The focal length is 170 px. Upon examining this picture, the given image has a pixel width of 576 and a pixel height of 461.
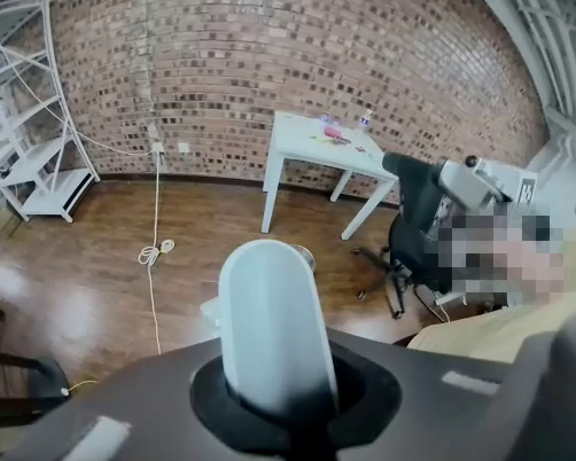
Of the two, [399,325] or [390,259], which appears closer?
[399,325]

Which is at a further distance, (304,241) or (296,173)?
(296,173)

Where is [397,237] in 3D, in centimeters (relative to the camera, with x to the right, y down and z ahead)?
(66.6, 4.0, 95.2)

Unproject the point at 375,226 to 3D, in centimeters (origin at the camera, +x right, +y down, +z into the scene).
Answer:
(95.1, -5.0, 176.6)

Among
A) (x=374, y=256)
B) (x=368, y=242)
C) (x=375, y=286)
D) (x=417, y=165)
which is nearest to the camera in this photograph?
(x=417, y=165)

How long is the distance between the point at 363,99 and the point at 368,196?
1.066 meters

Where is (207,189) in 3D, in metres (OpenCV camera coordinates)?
(-0.762, -0.391, 1.539)

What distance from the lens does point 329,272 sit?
51.12 inches

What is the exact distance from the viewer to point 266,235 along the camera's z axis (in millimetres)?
1375

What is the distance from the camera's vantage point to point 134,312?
0.800m

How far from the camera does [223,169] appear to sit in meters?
1.499

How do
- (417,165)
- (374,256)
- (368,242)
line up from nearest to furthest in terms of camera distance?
(417,165) < (374,256) < (368,242)

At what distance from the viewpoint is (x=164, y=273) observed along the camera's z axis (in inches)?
39.47

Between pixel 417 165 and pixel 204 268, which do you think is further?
pixel 204 268

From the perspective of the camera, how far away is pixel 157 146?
121.0 cm

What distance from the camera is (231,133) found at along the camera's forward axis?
1.245 meters

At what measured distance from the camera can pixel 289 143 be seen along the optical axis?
848mm

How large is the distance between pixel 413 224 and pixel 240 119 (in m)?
1.370

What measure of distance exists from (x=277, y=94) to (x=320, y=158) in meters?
0.658

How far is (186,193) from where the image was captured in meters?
1.460

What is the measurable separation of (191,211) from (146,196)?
0.519 metres

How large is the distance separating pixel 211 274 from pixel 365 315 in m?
1.140

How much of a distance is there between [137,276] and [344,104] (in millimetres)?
1917
